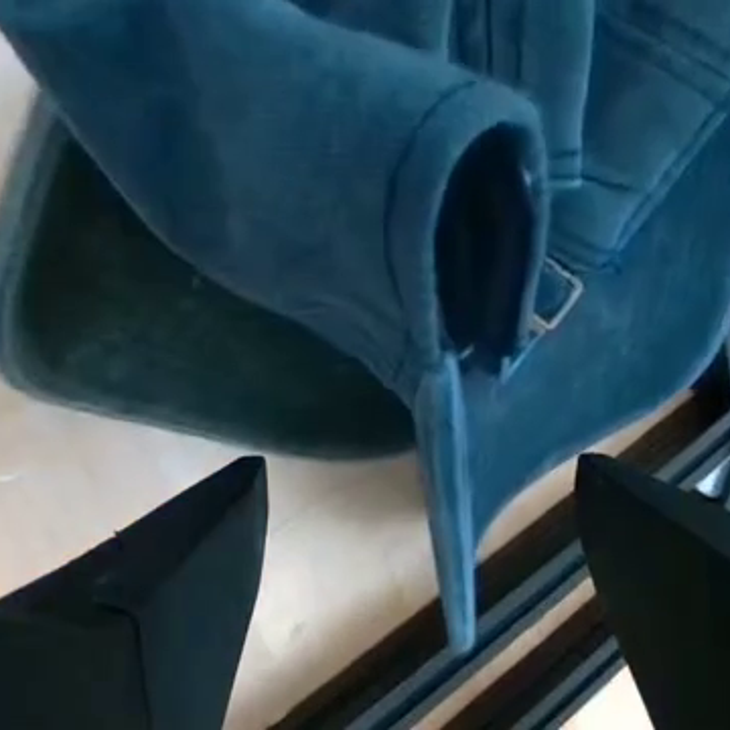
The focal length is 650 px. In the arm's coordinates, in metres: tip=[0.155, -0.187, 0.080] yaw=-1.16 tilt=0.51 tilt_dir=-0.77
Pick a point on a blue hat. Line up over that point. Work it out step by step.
Blue hat: at (412, 185)
Where the gripper would land: (262, 394)
Offset right in the image ≈ -0.019 m (as if seen from straight overhead; perspective puts the point's pixel right of the landing spot)
Offset up in the image ≈ 0.044 m
Image right, in the arm's axes = (cos(yaw), sin(yaw)) = (cos(-1.16), sin(-1.16)) = (0.399, -0.917)
Image up, in the arm's axes = (-sin(yaw), cos(yaw)) = (0.917, 0.399)
Move = offset right · image right + offset up · image up = -0.019 · (0.399, -0.917) + 0.044 · (0.917, 0.399) = (0.033, 0.035) m
New position = tip + move = (0.155, -0.187) + (0.033, 0.035) = (0.188, -0.152) m
Length of the move = √(0.033² + 0.035²) = 0.048 m
Lined up before moving (within 0.02 m)? 0.048 ≥ 0.02, so no
